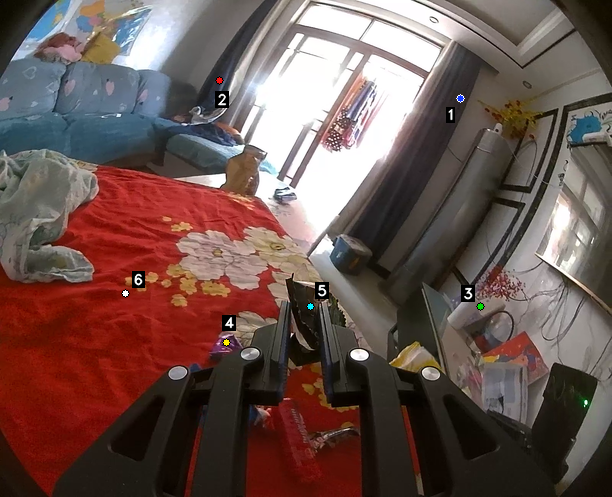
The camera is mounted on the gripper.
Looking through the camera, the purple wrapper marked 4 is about 0.248 m away.
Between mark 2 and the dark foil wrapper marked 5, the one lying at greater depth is mark 2.
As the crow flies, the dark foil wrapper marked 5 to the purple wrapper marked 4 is 0.171 m.
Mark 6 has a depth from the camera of 0.226 m.
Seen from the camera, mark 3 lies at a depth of 1.026 m.
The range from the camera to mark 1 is 1.502 m.
